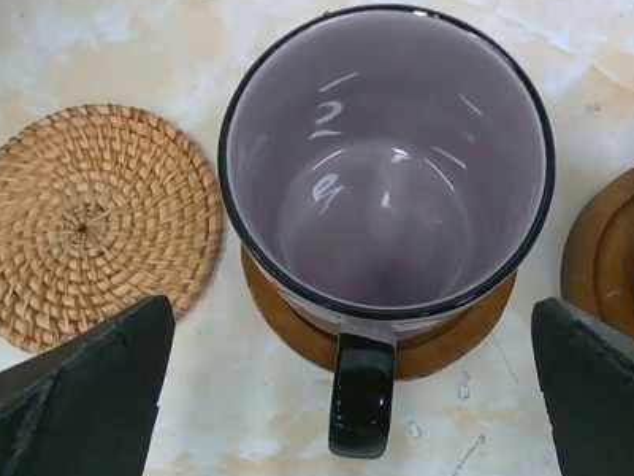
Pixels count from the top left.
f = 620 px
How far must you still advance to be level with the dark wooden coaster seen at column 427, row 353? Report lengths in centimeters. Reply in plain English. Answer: Measured along the approach axis, the fingertips are short of the dark wooden coaster seen at column 427, row 353 by 3.4 cm.
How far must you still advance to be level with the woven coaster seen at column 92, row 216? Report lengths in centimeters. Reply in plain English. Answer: Measured along the approach axis, the fingertips are short of the woven coaster seen at column 92, row 216 by 8.4 cm.
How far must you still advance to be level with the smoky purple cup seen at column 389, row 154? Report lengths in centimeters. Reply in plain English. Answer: Measured along the approach axis, the fingertips are short of the smoky purple cup seen at column 389, row 154 by 9.7 cm.
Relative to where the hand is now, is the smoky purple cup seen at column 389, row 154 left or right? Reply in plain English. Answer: To center on the smoky purple cup seen at column 389, row 154, the arm must translate right.
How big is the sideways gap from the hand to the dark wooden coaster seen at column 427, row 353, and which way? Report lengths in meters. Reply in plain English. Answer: Measured sideways from the fingers, the position of the dark wooden coaster seen at column 427, row 353 is 0.028 m to the right.
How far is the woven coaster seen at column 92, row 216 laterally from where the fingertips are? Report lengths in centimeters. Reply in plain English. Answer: The left-right offset of the woven coaster seen at column 92, row 216 with respect to the end effector is 10.5 cm to the left.
